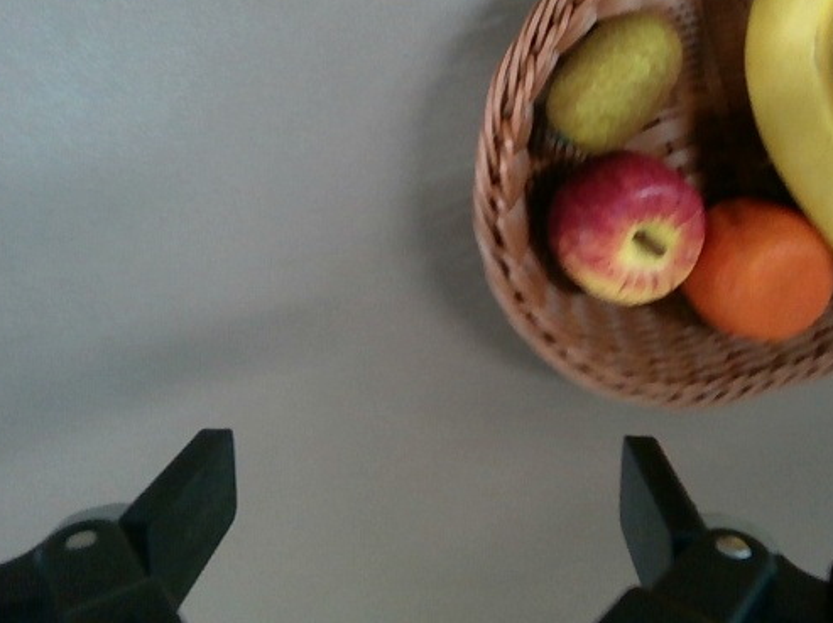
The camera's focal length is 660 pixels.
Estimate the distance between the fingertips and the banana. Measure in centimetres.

23.2

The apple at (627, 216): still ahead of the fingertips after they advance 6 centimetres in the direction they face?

yes

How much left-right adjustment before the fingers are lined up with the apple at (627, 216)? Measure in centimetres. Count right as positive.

7.9

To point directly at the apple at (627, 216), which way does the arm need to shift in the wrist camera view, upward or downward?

up

